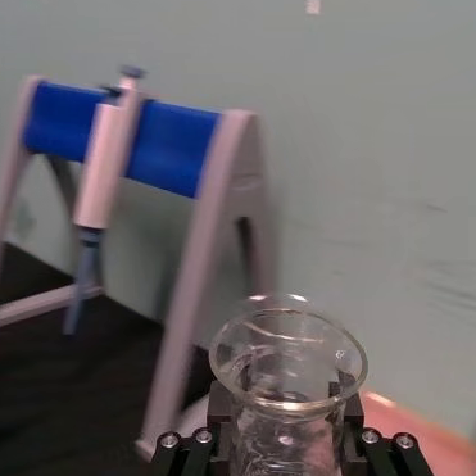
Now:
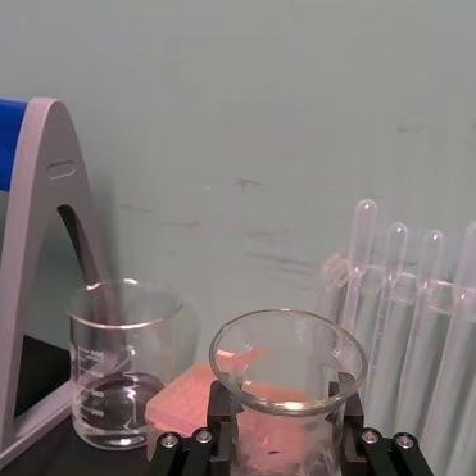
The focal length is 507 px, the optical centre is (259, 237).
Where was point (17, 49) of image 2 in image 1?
[204, 60]
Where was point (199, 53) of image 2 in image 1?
[397, 69]
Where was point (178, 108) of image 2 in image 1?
[366, 125]
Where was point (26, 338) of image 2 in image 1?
hidden
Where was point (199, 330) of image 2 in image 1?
hidden
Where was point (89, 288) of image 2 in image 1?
[253, 298]
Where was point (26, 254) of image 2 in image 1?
[206, 262]
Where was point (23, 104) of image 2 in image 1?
[215, 115]
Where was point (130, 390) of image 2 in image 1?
hidden
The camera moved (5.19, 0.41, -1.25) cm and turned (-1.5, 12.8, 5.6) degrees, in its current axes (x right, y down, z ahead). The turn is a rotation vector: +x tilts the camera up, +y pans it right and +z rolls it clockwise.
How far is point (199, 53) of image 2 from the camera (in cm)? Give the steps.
Same point in image 1: (397, 69)
Lens distortion: small
Corrected for the turn = (397, 69) rotated by (1.5, -12.8, -5.6) degrees = (264, 53)
Parallax in x = 264 - 199 = 65 px
Pixels from centre = 264 - 259 = 5 px
Depth = (focal length · move right - pixels from centre · move ahead) / parallax = (507 · 5.19 - 5 · (-1.25)) / 65 = (2631.33 - (-6.25)) / 65 = 2637.58 / 65 = 40.6 cm
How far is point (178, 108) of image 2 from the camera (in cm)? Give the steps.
Same point in image 1: (366, 125)
Lens distortion: small
Corrected for the turn = (366, 125) rotated by (1.5, -12.8, -5.6) degrees = (240, 109)
Parallax in x = 240 - 178 = 62 px
Pixels from centre = 240 - 259 = -19 px
Depth = (focal length · move right - pixels from centre · move ahead) / parallax = (507 · 5.19 - (-19) · (-1.25)) / 62 = (2631.33 - 23.75) / 62 = 2607.58 / 62 = 42.1 cm
